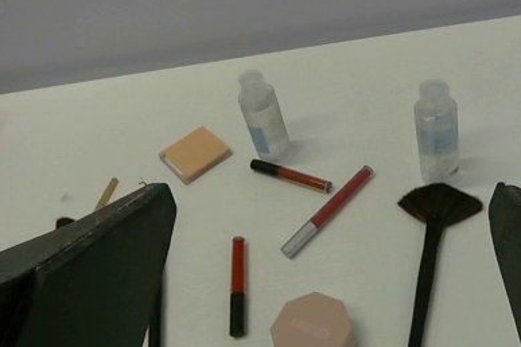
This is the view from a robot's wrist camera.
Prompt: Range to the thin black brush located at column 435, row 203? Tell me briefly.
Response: About 520 mm from the camera.

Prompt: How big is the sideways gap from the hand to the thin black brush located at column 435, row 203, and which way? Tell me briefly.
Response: About 104 mm right, I think.

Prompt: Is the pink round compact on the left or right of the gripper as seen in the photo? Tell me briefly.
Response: Easy: left.

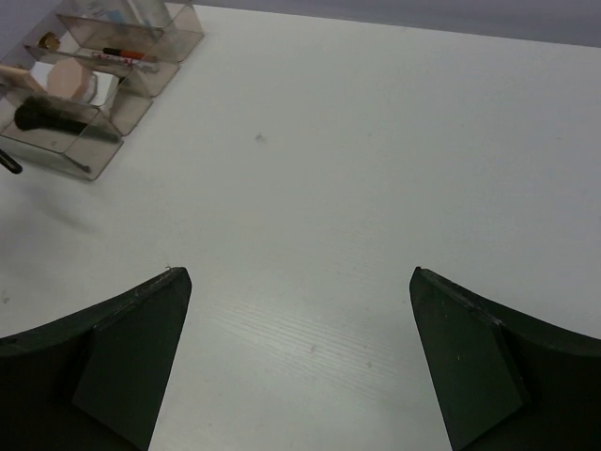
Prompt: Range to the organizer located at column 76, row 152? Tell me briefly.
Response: About 453 mm from the camera.

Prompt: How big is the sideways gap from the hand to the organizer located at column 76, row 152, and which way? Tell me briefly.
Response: About 275 mm left, I think.

